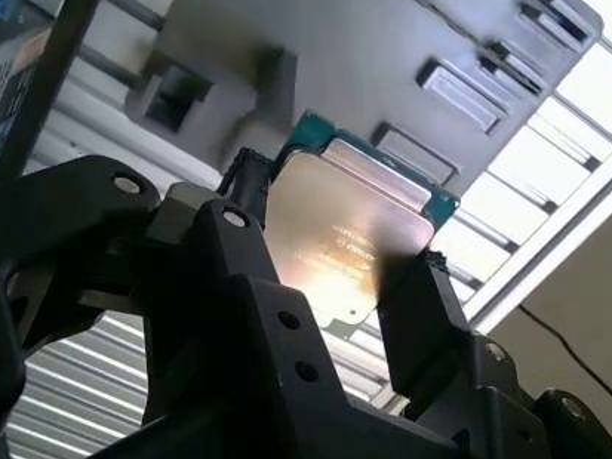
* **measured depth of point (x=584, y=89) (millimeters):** 370
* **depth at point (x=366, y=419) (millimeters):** 80
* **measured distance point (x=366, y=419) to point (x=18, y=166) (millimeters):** 352
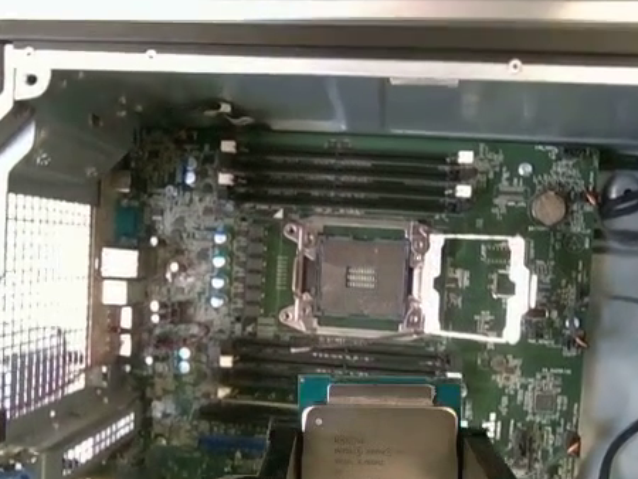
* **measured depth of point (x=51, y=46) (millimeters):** 229
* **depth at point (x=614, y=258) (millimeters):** 359
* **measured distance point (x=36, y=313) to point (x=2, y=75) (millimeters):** 121
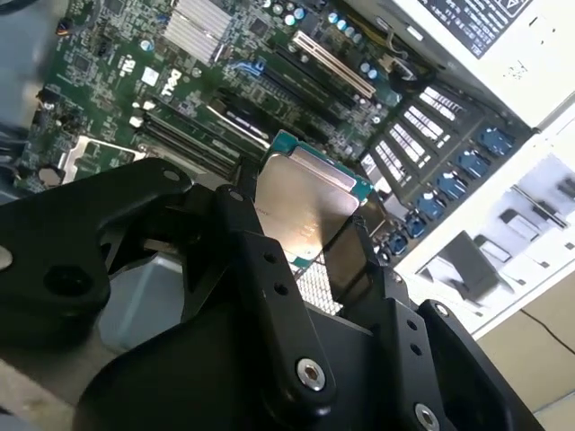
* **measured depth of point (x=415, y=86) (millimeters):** 273
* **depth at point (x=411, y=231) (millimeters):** 277
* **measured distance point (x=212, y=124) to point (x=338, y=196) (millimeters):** 237
